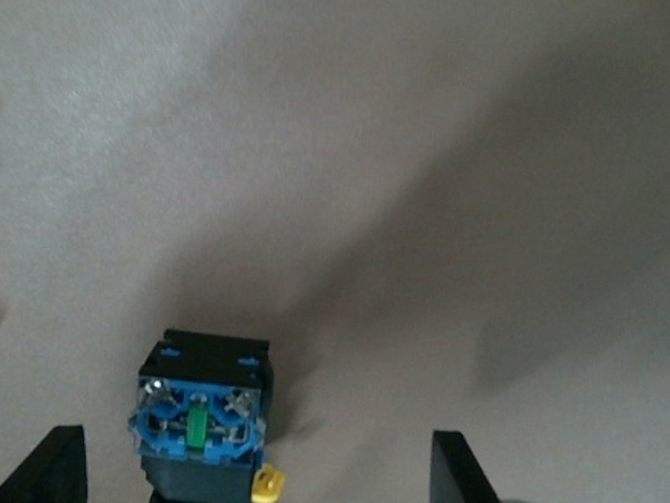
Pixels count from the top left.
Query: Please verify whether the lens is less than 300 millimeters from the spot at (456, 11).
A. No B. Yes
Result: B.
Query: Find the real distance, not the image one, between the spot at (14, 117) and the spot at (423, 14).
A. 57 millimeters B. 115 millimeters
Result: B.
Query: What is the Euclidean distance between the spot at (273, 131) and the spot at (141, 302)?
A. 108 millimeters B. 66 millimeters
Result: B.
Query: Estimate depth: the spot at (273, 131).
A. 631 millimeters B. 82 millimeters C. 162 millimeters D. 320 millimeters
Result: C.
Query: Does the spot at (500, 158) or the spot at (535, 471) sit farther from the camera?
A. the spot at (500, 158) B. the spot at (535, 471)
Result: B.
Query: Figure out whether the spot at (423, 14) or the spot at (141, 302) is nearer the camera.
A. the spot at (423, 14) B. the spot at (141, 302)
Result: A.
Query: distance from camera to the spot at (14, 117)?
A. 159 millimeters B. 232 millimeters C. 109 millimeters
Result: A.
